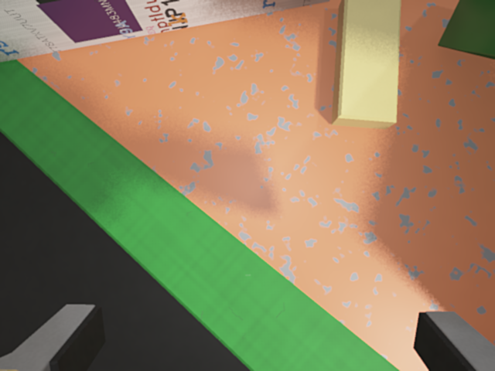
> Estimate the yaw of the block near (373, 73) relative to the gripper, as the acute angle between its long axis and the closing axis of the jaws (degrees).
86 degrees.
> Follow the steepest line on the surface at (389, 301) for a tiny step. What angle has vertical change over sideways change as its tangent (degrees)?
0 degrees.
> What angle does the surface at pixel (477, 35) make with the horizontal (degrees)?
90 degrees.
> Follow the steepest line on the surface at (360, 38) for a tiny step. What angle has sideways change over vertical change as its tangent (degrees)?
90 degrees.
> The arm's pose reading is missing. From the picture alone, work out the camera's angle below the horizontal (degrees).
84 degrees.
